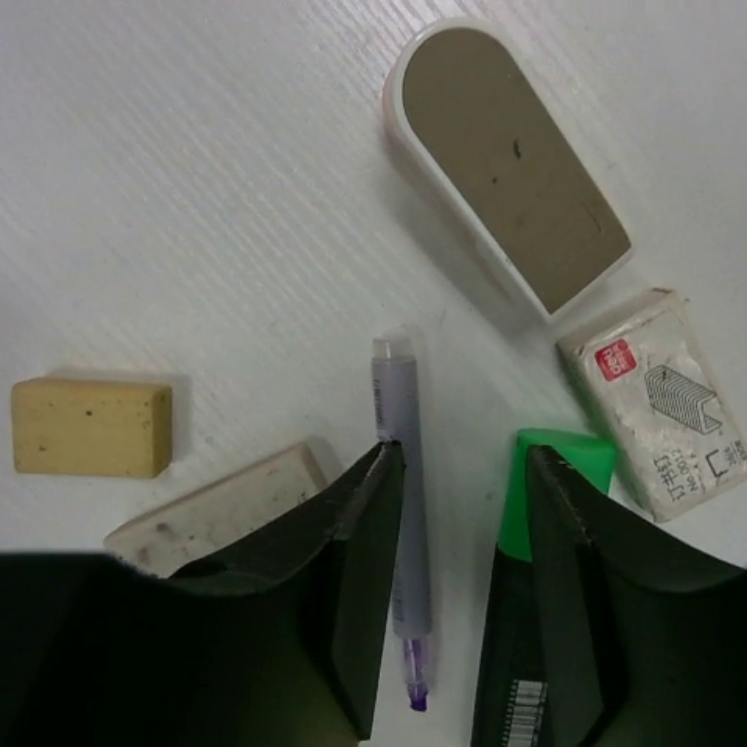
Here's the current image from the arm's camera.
Measured point to point, the green highlighter at 509,701 and the small white box at 634,358 are 99 mm apart.
Width-wise, the small white box at 634,358 comes in at 29 mm.
The width of the beige block eraser at 109,428 is 22 mm.
Measured end to end, the small white box at 634,358 is approximately 55 mm.
The green highlighter at 509,701 appears at a camera distance of 167 mm.
Measured from the camera, the beige block eraser at 109,428 is 145 mm away.
